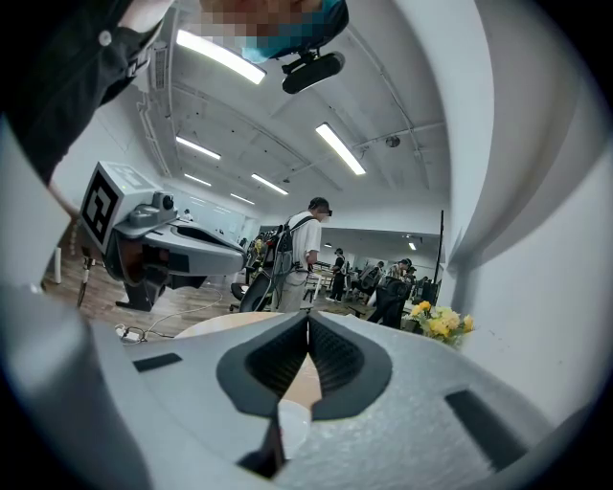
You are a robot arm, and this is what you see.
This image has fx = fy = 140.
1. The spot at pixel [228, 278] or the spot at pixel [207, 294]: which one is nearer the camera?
spot at pixel [207, 294]
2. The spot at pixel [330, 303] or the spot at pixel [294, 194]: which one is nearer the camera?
spot at pixel [330, 303]
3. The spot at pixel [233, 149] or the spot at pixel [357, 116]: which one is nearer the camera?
spot at pixel [357, 116]
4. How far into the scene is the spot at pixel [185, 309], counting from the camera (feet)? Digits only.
4.8
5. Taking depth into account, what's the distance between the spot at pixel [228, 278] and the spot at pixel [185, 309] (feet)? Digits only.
7.1
